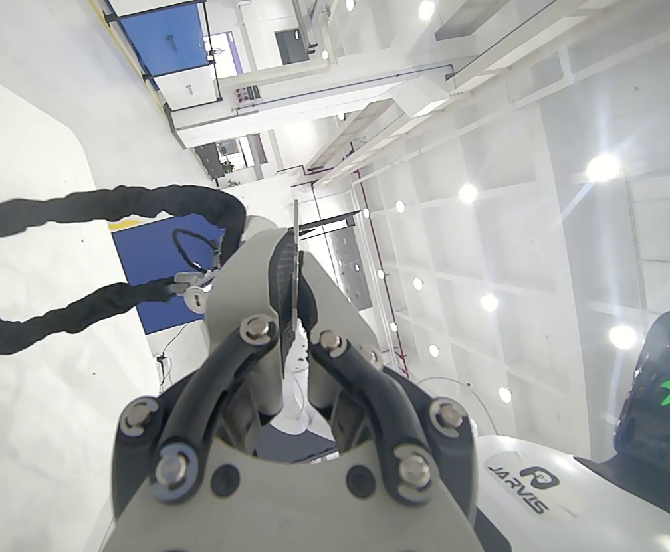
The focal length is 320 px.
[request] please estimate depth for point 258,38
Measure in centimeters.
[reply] 526.9
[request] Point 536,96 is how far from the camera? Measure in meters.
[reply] 2.930
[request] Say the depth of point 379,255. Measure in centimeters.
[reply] 647.4
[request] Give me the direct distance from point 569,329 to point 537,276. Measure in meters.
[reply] 0.582
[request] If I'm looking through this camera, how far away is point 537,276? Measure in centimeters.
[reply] 348.0
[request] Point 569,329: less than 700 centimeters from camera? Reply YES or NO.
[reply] YES
